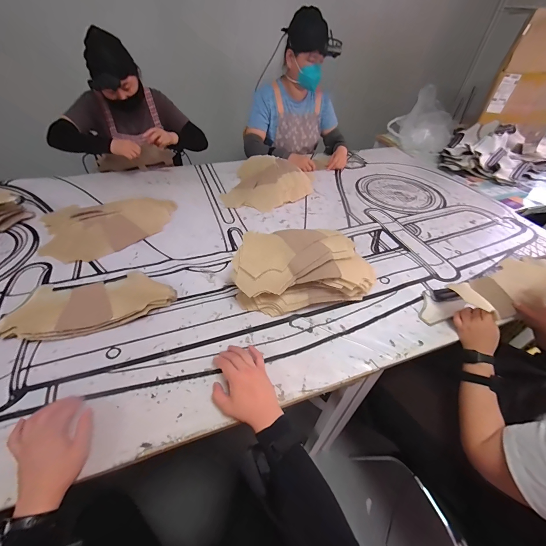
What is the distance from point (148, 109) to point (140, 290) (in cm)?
100.3

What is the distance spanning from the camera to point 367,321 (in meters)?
0.699

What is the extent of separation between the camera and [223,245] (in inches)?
34.92

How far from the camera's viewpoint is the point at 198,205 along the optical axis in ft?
3.425

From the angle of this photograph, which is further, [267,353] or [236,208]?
[236,208]

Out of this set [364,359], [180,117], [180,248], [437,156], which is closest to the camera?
[364,359]

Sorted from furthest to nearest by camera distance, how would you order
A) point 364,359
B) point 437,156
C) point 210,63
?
point 437,156
point 210,63
point 364,359

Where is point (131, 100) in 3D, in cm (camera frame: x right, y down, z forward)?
(-60.4, -73.4, 116.8)

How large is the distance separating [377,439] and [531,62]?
1831 millimetres

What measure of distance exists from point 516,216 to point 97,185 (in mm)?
1771

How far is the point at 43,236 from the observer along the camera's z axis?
89.8cm

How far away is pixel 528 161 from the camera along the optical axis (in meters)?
1.354

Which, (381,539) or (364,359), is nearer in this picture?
(364,359)

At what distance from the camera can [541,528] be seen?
51.2 cm

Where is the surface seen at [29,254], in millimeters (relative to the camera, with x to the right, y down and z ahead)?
(-755, -55, 847)

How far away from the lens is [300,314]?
70.2 cm

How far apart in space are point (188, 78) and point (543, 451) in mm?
1679

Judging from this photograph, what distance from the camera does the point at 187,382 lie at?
1.868ft

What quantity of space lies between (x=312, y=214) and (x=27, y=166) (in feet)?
4.416

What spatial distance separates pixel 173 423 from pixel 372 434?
0.918 m

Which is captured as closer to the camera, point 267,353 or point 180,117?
point 267,353

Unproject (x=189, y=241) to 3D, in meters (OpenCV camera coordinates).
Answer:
(-0.270, -0.101, 0.887)

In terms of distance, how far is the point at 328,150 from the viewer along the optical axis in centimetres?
147.0
